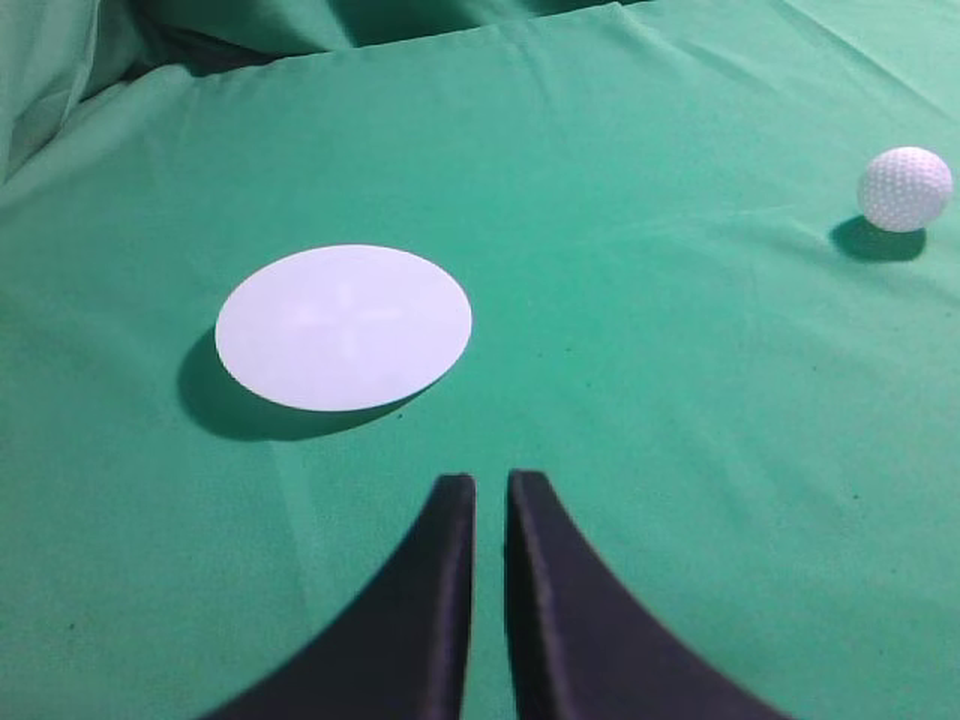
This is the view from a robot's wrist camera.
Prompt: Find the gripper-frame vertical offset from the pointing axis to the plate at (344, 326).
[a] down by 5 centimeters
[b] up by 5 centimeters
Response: a

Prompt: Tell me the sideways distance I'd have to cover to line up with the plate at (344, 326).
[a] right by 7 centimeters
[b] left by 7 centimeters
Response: b

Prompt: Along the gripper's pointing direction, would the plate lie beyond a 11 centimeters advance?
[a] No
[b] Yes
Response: b

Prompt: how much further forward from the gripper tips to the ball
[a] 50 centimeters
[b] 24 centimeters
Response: b

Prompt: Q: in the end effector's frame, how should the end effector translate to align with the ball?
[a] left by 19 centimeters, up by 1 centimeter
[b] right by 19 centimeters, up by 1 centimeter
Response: b

